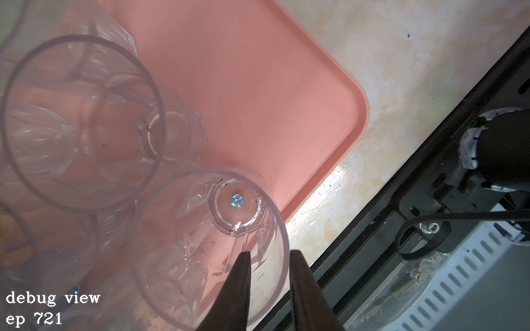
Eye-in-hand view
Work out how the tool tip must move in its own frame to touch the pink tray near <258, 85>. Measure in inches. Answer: 0.3 in left; 2.6 in up; 5.0 in forward.
